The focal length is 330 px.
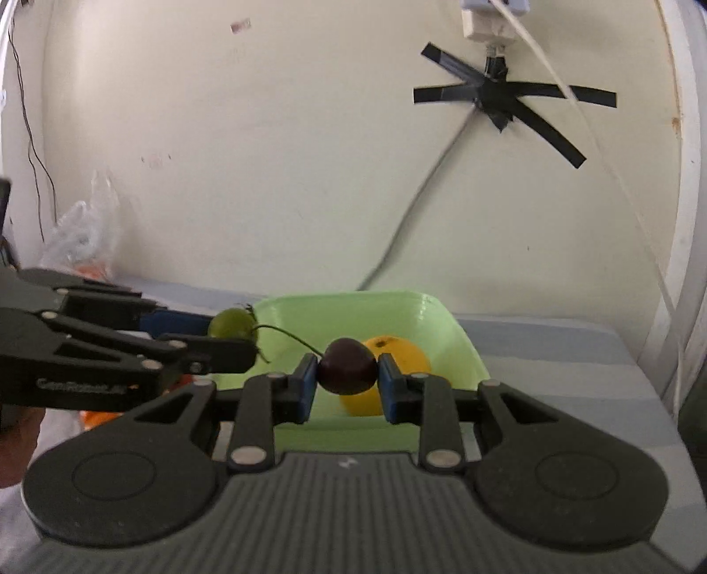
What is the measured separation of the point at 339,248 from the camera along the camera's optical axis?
0.399 meters

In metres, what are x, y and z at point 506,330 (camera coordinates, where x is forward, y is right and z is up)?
(0.320, 0.172, -0.050)

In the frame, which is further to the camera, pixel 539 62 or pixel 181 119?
pixel 181 119

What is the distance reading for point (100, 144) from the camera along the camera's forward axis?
1.614ft

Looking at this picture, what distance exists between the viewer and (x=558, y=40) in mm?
216

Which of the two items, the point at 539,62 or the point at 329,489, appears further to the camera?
the point at 539,62

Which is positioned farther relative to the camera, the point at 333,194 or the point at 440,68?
the point at 333,194

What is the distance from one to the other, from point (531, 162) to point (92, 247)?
2.324 ft

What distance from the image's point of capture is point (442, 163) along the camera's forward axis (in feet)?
1.044

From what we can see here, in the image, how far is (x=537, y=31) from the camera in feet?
0.724

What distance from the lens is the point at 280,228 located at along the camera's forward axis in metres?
0.416

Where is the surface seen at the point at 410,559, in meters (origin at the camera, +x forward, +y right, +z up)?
(0.031, 0.009, -0.036)

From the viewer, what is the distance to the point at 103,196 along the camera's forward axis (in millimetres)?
503

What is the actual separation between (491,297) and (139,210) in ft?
1.915

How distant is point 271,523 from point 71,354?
0.098 m

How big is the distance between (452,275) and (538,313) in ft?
0.377

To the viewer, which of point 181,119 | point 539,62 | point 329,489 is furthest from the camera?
point 181,119

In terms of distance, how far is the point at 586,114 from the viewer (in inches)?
9.40

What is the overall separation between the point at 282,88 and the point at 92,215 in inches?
17.39

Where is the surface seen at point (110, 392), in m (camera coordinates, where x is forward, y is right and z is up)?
(0.087, -0.079, -0.037)

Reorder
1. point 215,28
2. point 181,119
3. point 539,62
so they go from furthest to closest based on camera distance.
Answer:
point 181,119 → point 215,28 → point 539,62

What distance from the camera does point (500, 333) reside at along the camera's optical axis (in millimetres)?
319

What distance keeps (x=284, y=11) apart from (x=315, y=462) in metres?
0.449
